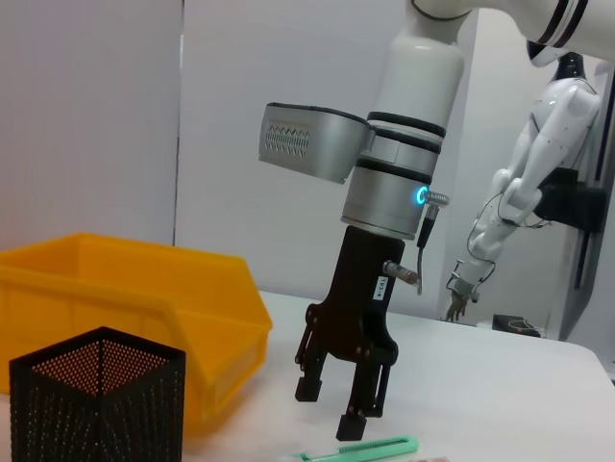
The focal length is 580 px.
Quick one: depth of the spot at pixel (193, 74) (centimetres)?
84.5 cm.
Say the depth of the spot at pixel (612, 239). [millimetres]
1811 mm.
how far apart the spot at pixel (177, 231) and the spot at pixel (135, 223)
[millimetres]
110 mm.
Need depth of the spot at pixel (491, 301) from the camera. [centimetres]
258.7 cm.
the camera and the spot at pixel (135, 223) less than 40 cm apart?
No.
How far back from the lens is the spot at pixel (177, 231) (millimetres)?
897 mm.
